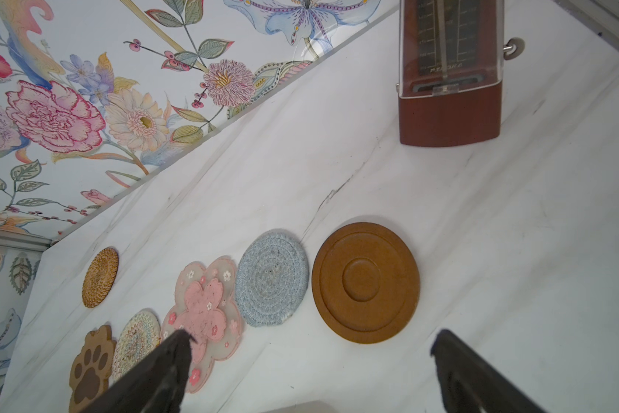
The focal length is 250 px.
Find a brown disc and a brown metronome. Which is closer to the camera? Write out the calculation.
Brown disc: at (366, 272), depth ≈ 25.0 cm
Brown metronome: at (449, 24), depth ≈ 17.8 cm
Depths: 17.8 < 25.0
Closer to the camera: brown metronome
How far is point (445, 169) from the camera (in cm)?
25.4
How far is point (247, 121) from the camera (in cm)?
43.5
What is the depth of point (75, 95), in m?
0.416
